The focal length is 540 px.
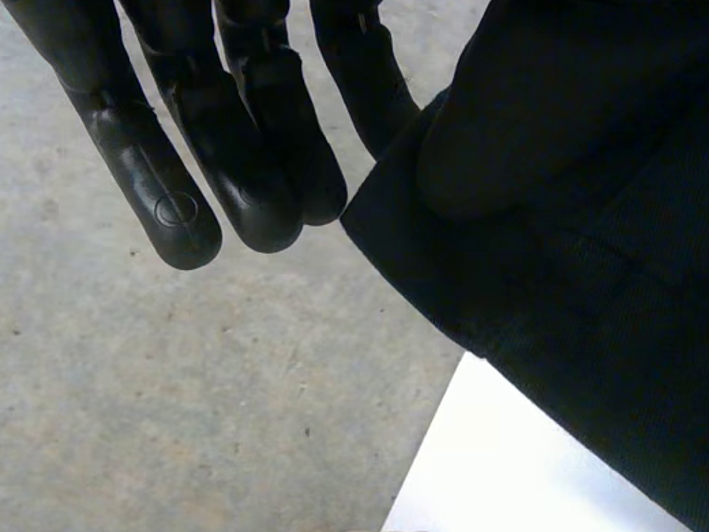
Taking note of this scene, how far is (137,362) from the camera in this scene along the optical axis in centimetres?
47.4

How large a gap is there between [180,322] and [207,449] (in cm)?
11.7

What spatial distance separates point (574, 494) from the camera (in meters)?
0.269

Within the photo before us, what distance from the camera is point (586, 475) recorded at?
0.268 metres

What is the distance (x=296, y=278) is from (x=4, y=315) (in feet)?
0.861

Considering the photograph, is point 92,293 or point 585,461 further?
point 92,293

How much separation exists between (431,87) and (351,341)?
0.264m

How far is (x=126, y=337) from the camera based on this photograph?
474 mm

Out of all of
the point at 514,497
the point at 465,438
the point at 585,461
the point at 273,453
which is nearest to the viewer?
the point at 585,461

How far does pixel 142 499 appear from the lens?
466 millimetres

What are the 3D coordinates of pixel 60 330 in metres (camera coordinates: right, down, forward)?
(-0.263, 0.058, 0.465)

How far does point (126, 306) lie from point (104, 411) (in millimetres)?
95

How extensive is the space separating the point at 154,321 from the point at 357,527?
264 mm

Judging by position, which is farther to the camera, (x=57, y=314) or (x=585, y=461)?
(x=57, y=314)

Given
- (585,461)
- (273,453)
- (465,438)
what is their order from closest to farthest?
(585,461)
(465,438)
(273,453)

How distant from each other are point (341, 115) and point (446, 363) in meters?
0.260

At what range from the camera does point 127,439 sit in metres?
0.468

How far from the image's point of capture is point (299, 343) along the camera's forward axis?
1.631ft

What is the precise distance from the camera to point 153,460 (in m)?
0.470

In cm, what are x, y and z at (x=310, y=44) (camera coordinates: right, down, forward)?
(-4.4, -21.8, 52.0)

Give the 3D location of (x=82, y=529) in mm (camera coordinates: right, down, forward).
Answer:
(-238, 231, 457)

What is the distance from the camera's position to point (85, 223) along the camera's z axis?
47.6 centimetres
